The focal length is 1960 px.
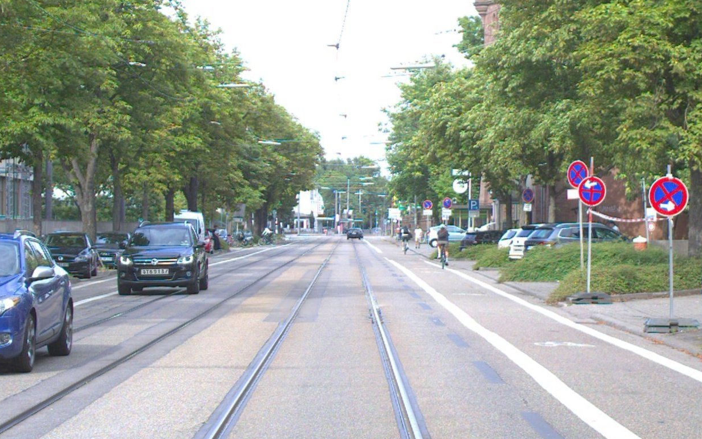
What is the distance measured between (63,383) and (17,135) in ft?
119

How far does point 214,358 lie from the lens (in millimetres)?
22317

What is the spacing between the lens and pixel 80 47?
47763 millimetres

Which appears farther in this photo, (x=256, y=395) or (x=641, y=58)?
(x=641, y=58)

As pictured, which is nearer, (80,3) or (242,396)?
(242,396)

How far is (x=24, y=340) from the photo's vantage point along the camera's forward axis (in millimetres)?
20259

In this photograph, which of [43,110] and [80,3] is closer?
[80,3]

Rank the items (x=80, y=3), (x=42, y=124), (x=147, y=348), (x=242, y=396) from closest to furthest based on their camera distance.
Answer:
1. (x=242, y=396)
2. (x=147, y=348)
3. (x=80, y=3)
4. (x=42, y=124)

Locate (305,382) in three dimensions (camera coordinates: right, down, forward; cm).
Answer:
(-44, 157, 1900)

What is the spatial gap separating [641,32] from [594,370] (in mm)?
21108

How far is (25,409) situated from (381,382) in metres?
4.22

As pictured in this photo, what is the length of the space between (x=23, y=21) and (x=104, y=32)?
49.7 ft

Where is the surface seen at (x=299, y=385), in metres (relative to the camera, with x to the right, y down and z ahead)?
(-0.50, 1.58, 18.77)

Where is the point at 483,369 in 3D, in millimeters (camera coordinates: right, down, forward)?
(1425, 1598, 20994)

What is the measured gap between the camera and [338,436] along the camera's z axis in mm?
14134

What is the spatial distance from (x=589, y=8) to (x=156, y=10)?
2488 cm

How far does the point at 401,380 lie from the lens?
1944 centimetres

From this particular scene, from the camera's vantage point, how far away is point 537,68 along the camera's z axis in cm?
6961

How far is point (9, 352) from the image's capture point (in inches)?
795

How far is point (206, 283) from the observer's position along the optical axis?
45.1m

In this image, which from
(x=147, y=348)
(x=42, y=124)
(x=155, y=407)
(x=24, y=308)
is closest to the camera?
(x=155, y=407)

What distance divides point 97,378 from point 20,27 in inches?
905

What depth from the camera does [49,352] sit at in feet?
67.4
